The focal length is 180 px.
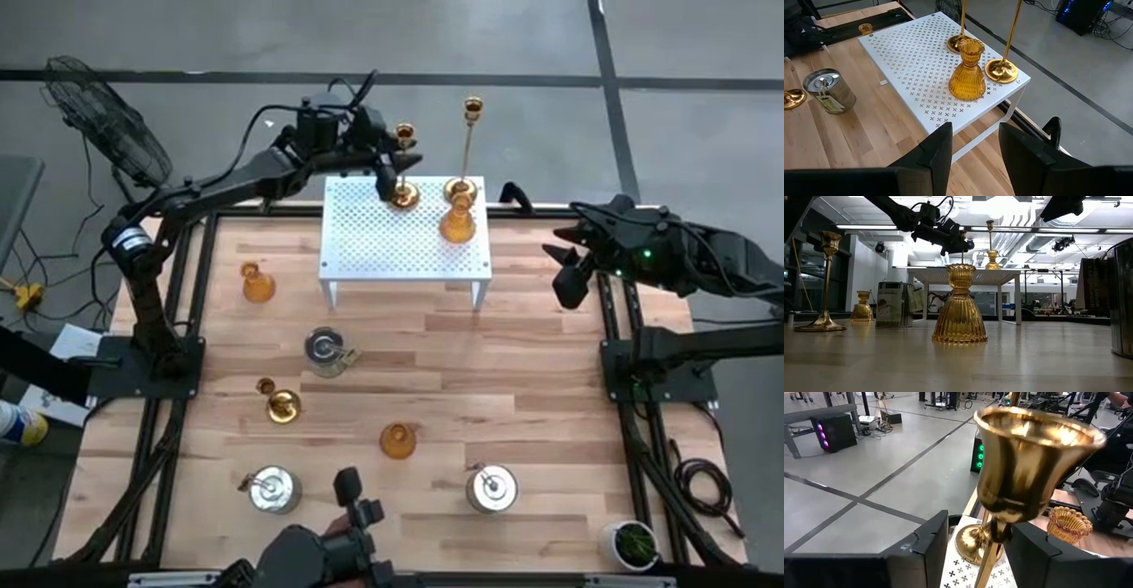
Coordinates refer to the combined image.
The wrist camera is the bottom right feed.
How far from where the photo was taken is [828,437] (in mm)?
2460

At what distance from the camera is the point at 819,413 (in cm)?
245.1

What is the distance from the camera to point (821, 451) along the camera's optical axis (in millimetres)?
2595

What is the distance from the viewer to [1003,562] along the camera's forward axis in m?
0.235

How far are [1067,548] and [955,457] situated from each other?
9.089ft

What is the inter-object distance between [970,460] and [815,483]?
2001mm

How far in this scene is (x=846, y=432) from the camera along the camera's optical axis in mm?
2680

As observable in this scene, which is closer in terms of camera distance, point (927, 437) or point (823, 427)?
point (823, 427)

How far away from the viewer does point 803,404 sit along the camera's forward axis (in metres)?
2.851

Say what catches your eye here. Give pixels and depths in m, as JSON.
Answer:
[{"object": "cup", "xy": [1002, 530], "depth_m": 0.090}]

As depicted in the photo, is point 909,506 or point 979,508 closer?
point 979,508

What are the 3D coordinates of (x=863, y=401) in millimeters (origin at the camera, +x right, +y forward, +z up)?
(-1966, 3564, 1837)

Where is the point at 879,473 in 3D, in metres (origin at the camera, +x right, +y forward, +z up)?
(-1.018, 2.237, 0.230)

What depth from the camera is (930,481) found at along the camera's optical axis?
2.174m

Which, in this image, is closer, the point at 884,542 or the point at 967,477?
the point at 884,542

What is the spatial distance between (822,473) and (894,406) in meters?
3.765

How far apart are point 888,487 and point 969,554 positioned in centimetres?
197.9

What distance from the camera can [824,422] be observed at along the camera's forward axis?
7.755ft
